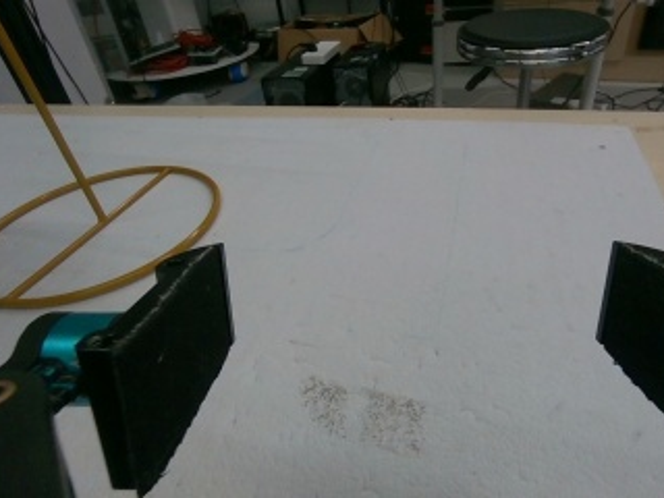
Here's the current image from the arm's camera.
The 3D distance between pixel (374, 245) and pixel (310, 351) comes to 8 centimetres.
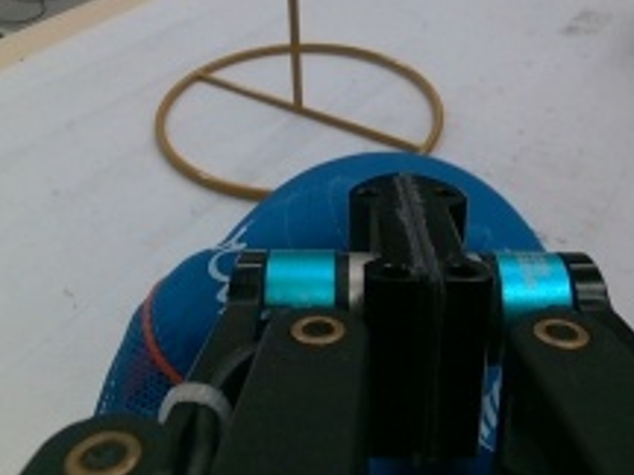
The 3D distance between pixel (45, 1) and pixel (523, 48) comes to 206 centimetres.
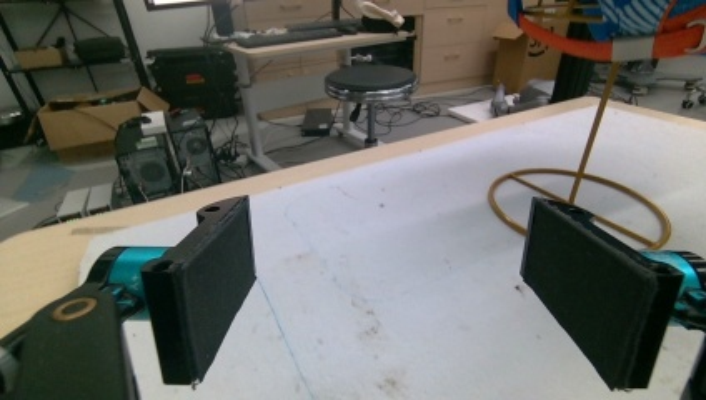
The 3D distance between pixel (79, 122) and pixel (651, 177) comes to 244 centimetres.
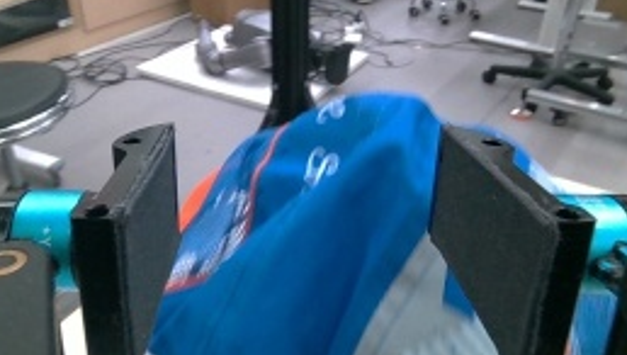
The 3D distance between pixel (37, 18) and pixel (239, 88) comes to 111 centimetres.
